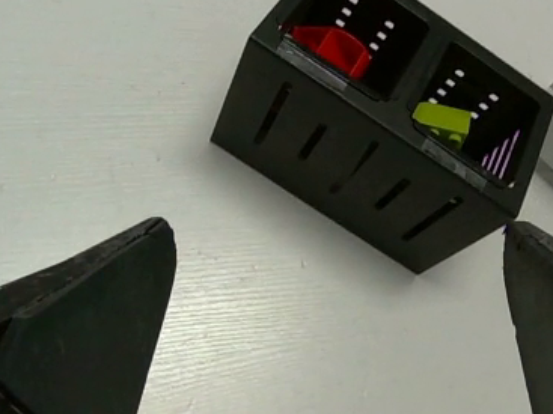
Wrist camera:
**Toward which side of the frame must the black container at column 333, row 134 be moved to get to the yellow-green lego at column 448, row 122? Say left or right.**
right

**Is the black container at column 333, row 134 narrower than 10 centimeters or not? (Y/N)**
N

